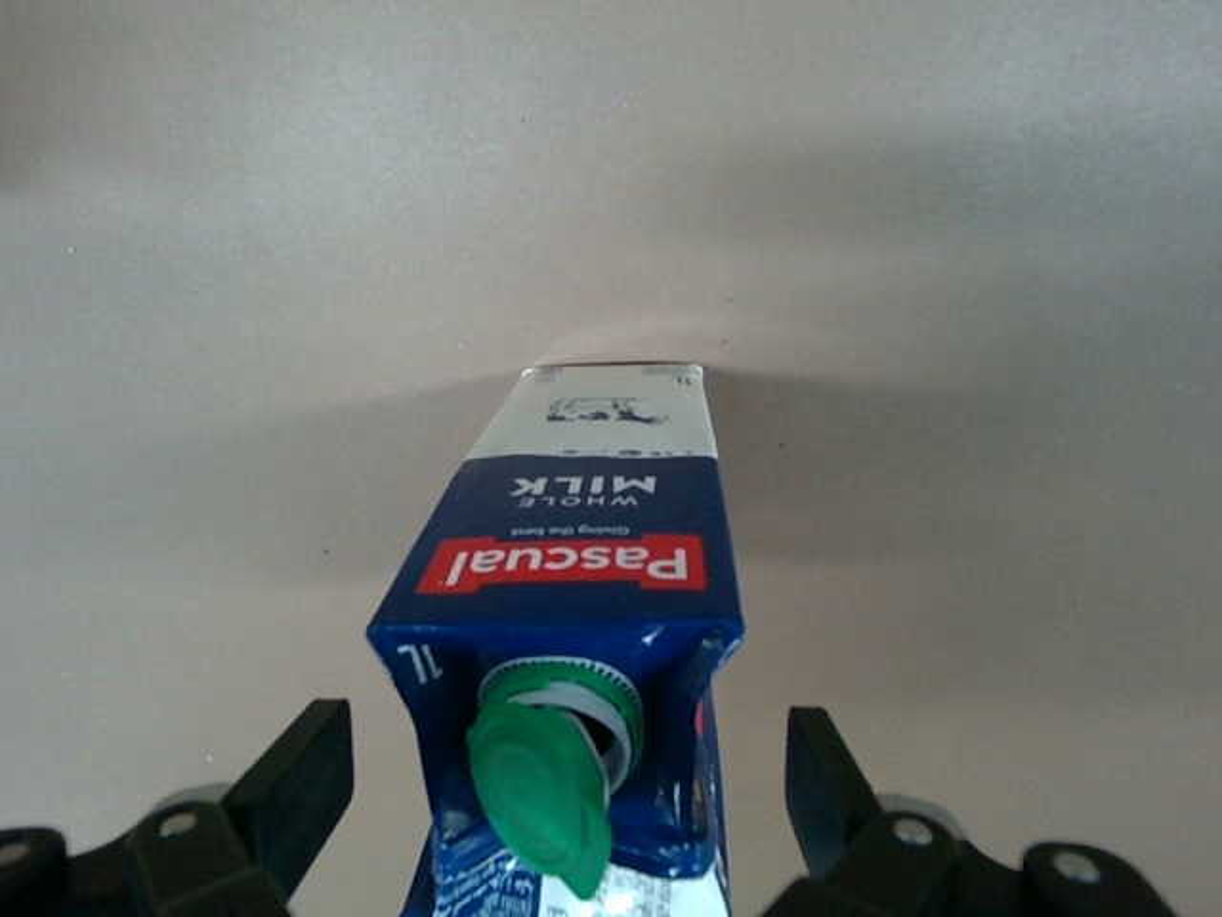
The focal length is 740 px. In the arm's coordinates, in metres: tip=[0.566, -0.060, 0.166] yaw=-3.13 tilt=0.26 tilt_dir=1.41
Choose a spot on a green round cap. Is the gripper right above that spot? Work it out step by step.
Green round cap: at (541, 784)
Where the gripper would land: (610, 474)
Gap right in the picture ≈ -0.001 m
Gap up in the picture ≈ 0.024 m (measured parallel to the ground, though from here the point appears below the landing spot)
Picture right, in the arm's axes = (cos(yaw), sin(yaw)) = (cos(-3.13), sin(-3.13)) = (-1.000, -0.012)
Picture up, in the arm's axes = (-sin(yaw), cos(yaw)) = (0.012, -1.000)
Move = gap right × picture right + gap up × picture up = -0.001 × (-1.000, -0.012) + 0.024 × (0.012, -1.000) = (0.001, -0.024) m
Goal = tip + move = (0.566, -0.060) + (0.001, -0.024) = (0.567, -0.084) m
Distance to move = √(0.001² + (-0.024)²) = 0.024 m
Lined up (within 0.02 m)? 0.024 ≥ 0.02, so no
